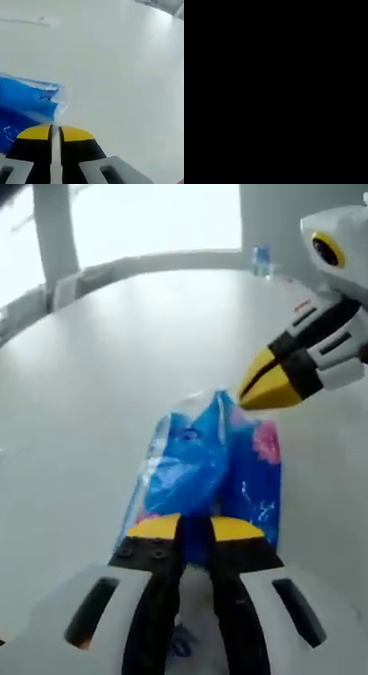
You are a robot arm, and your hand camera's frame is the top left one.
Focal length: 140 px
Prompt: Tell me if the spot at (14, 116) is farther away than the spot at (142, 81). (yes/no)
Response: No

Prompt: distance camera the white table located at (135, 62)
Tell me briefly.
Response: Maybe 28 centimeters.

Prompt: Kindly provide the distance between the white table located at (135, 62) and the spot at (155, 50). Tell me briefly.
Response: Roughly 11 centimeters.

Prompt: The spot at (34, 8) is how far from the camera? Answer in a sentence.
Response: The camera is 37 centimeters from the spot at (34, 8).

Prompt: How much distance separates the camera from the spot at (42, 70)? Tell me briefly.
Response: Roughly 21 centimeters from the viewpoint.

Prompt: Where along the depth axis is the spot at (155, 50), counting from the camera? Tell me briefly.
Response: Roughly 33 centimeters.

